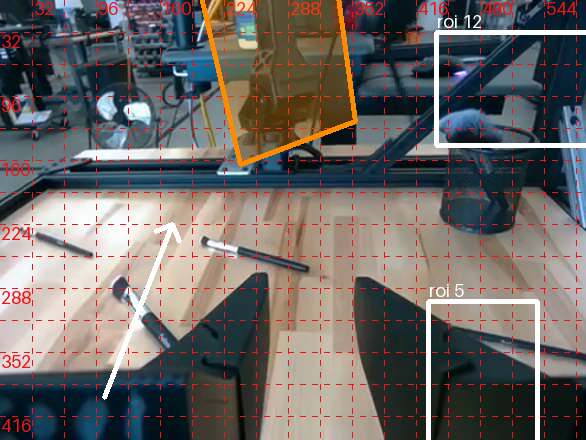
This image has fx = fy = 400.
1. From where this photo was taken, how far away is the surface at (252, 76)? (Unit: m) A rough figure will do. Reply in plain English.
The depth of the surface at (252, 76) is 0.49m.
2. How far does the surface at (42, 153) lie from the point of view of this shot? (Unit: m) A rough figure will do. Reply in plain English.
The distance between the lens and the surface at (42, 153) is 3.27m.
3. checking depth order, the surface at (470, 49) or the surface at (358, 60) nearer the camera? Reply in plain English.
Of the surface at (470, 49) and the surface at (358, 60), the one in front from the camera's view is the surface at (358, 60).
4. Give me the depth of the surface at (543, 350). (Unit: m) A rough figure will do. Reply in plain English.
The scene depth at the surface at (543, 350) is 0.30m.
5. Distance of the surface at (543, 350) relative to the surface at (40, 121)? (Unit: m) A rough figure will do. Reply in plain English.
The distance from the surface at (40, 121) to the surface at (543, 350) is 4.29m.
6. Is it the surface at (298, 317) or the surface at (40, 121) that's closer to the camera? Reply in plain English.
Depth-wise, of the surface at (298, 317) and the surface at (40, 121), the nearer is the surface at (298, 317).
